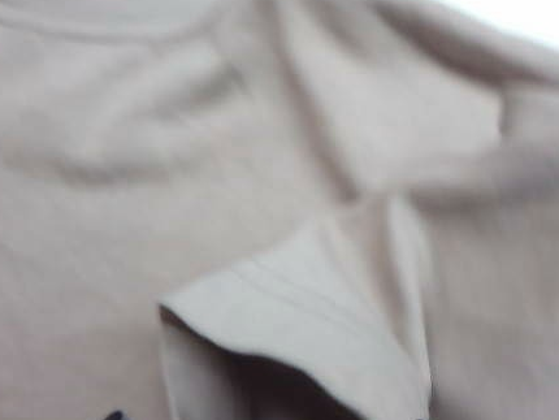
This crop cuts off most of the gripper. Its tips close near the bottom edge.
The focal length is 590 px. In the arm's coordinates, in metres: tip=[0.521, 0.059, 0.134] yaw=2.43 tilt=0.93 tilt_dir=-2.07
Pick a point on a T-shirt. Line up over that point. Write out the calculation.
T-shirt: at (269, 207)
Spot straight below the gripper: (375, 411)
Offset right in the image ≈ -0.035 m
Offset up in the image ≈ 0.064 m
Image right, in the arm's axes = (cos(yaw), sin(yaw)) = (cos(2.43), sin(2.43)) = (-0.757, 0.653)
Image up, in the arm's axes = (-sin(yaw), cos(yaw)) = (-0.653, -0.757)
Move = offset right · image right + offset up · image up = -0.035 · (-0.757, 0.653) + 0.064 · (-0.653, -0.757) = (-0.015, -0.071) m
Goal = tip + move = (0.521, 0.059) + (-0.015, -0.071) = (0.506, -0.012) m
Distance to move = √((-0.015)² + (-0.071)²) = 0.073 m
Lined up before the move (within 0.02 m)? 0.073 ≥ 0.02, so no
